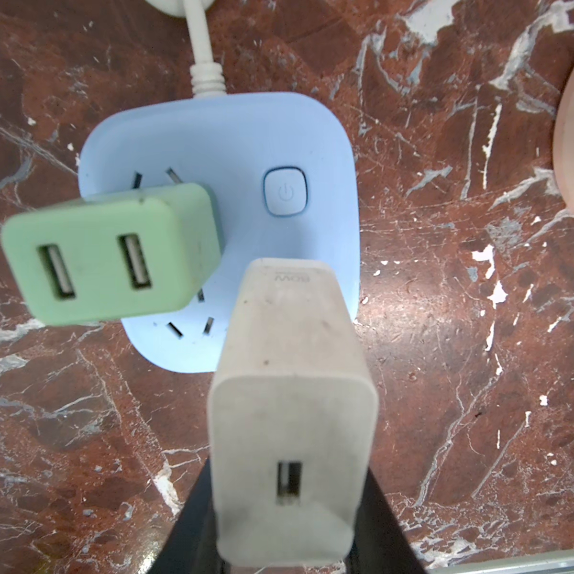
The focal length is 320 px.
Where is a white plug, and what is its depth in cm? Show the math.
Position in the image: (293, 395)
Endpoints: (208, 413), (377, 413)
Size in pixels = 377 − 208 = 169 px
Physical size ≈ 3.1 cm
Depth = focal length × physical size ÷ size in pixels = 320 × 3.1 ÷ 169 = 5.9 cm
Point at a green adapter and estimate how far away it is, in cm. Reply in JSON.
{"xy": [112, 256], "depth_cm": 7.3}
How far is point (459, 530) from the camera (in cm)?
23.9
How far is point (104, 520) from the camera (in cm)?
21.1
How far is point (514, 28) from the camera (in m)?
0.128
